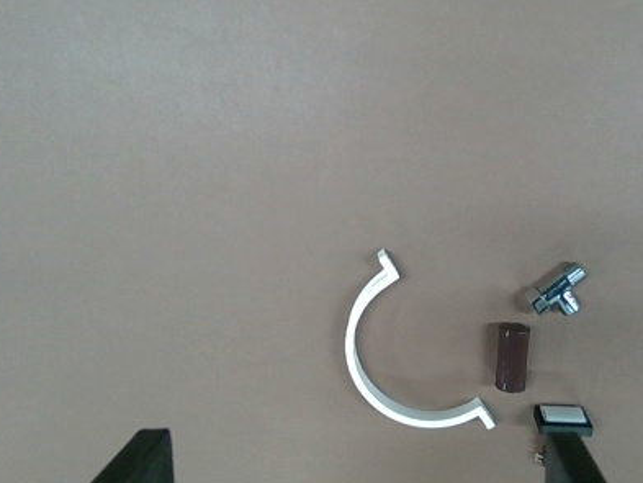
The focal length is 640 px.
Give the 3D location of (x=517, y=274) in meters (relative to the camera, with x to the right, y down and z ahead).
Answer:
(0.187, 0.031, 0.589)

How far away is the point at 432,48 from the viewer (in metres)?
0.562

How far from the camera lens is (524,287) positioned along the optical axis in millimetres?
590

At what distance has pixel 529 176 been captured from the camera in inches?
22.51

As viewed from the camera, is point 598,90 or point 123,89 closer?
point 598,90

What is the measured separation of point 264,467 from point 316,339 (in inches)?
5.67

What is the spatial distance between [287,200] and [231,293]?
10.5cm

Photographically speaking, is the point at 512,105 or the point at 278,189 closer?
the point at 512,105

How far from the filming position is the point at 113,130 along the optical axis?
1.993 ft

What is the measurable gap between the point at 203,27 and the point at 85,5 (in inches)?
4.21

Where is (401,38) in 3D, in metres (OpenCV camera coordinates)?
(0.072, -0.183, 0.564)

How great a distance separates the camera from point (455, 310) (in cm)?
60.1

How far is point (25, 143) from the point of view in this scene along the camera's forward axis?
2.030ft

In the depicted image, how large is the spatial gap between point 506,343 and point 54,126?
46.3 cm

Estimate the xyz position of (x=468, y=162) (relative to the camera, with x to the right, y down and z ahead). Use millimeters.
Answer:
(136, -73, 576)

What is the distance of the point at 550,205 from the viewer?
574mm

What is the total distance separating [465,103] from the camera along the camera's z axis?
567mm

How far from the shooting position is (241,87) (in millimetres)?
588

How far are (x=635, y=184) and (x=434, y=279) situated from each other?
20.9 centimetres

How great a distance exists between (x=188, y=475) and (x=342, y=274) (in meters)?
0.259
